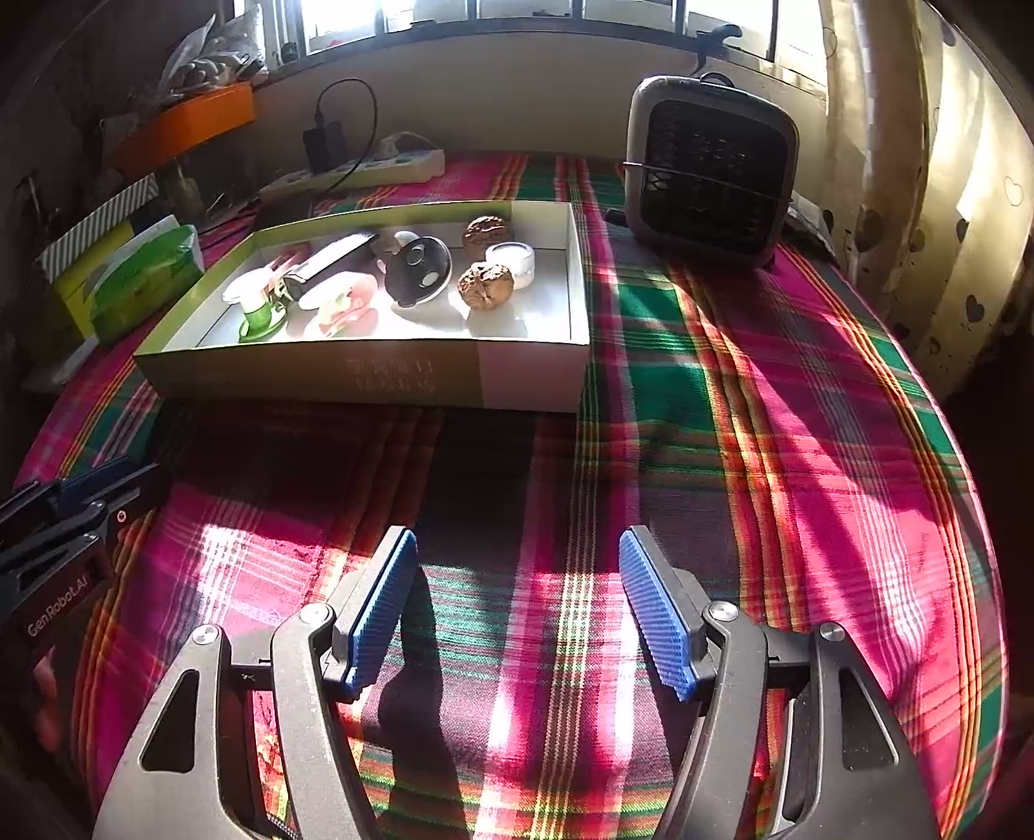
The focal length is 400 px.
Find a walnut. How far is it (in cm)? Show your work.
Pixel: (486, 287)
Opposite edges: (457, 286), (513, 286)
Apparent span = 513 - 457 = 56 px
True span ≈ 2.7 cm
Depth = focal length × true span / apparent span = 400 × 2.7 / 56 = 19.3 cm
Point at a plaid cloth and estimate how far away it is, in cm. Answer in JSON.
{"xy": [751, 418], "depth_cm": 15.6}
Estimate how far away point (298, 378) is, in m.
0.149
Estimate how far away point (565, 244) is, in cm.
23.8
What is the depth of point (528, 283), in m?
0.214
